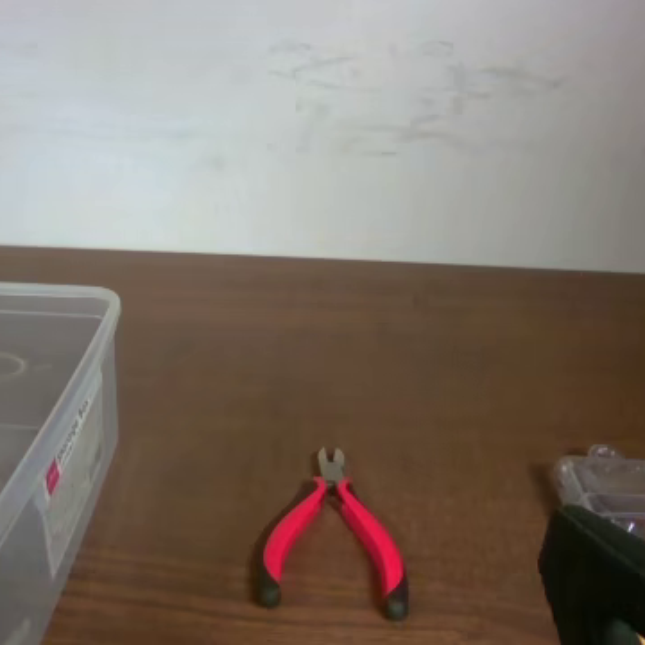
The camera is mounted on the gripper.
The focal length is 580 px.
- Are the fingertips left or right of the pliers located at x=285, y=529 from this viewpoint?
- left
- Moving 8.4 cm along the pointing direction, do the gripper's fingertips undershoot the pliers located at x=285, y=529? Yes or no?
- yes
